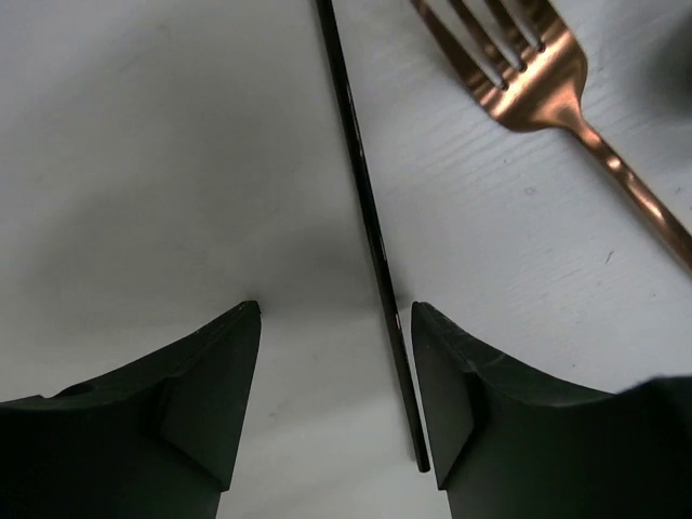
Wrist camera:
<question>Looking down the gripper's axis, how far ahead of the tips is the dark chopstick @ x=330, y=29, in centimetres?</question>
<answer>Roughly 2.7 centimetres.</answer>
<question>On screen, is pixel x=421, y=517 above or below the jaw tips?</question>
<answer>Below.</answer>
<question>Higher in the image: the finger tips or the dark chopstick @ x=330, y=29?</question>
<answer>The dark chopstick @ x=330, y=29.</answer>
